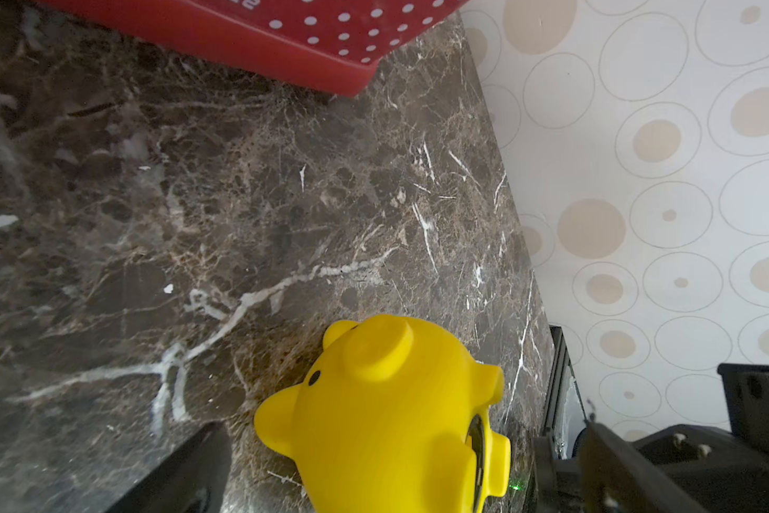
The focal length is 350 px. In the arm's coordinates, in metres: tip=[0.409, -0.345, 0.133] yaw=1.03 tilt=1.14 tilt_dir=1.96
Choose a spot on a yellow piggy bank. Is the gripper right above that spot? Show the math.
Yellow piggy bank: pixel (393, 443)
Where the gripper would land: (200, 415)
Error right in the picture: about 0.035 m
Error up in the picture: about -0.007 m
Picture right, in the arm's axes = (cos(yaw), sin(yaw)) = (cos(1.03), sin(1.03)) = (0.515, 0.857)
Picture up, in the arm's axes = (-sin(yaw), cos(yaw)) = (-0.857, 0.515)
Move = error right * picture right + error up * picture up = 0.035 * (0.515, 0.857) + (-0.007) * (-0.857, 0.515) = (0.024, 0.026) m
New position = tip + move = (0.409, -0.345) + (0.024, 0.026) = (0.433, -0.319) m
Distance to move = sqrt(0.024^2 + 0.026^2) = 0.035 m
Lined up (within 0.02 m)? 0.035 >= 0.02, so no
